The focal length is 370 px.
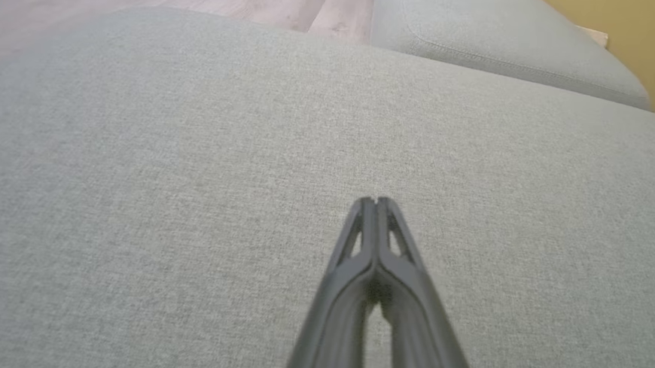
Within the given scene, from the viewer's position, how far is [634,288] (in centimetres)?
21.2

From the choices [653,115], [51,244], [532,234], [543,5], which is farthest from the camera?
[543,5]

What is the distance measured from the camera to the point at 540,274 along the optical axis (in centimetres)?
21.2

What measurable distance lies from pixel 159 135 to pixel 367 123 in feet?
0.49

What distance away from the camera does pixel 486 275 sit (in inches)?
8.20

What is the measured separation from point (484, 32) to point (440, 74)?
361 mm

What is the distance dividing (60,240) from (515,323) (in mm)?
240

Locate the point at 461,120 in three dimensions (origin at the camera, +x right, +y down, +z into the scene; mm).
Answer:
(123, -58, 323)

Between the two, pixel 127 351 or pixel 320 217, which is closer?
pixel 127 351

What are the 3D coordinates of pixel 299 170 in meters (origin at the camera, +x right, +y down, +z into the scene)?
(-0.018, -0.009, 0.249)

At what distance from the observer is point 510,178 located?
270mm

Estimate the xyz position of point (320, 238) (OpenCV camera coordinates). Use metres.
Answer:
(-0.004, 0.031, 0.214)

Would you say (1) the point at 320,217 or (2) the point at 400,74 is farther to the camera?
(2) the point at 400,74

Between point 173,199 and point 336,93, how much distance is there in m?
0.17

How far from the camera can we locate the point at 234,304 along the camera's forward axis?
185 mm

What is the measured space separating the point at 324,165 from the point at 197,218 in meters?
0.09

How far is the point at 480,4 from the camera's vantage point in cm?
79.2

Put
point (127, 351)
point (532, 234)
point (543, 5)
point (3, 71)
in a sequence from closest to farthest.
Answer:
point (127, 351) → point (532, 234) → point (3, 71) → point (543, 5)

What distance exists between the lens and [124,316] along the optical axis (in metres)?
0.18

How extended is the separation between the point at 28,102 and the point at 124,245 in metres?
0.16

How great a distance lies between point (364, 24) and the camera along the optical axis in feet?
5.61

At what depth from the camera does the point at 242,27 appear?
0.43m

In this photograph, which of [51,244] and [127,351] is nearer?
[127,351]
